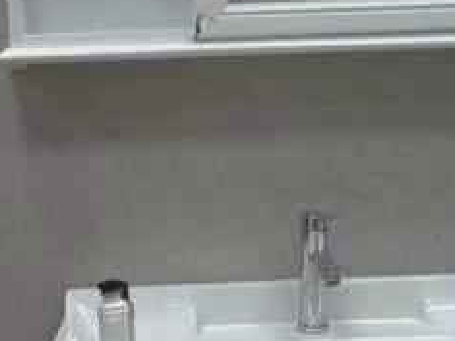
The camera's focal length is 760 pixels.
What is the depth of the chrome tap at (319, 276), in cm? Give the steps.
True span ≈ 18.9 cm
Edges: (317, 334), (322, 214)
Span in the image = √((322 − 317)² + (334 − 214)²) = 120 px
Distance from the camera = focal length × true span / span in the image = 760 × 18.9 / 120 = 119.7 cm
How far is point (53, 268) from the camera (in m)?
1.232
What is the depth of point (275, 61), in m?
1.194
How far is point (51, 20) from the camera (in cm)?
118.5
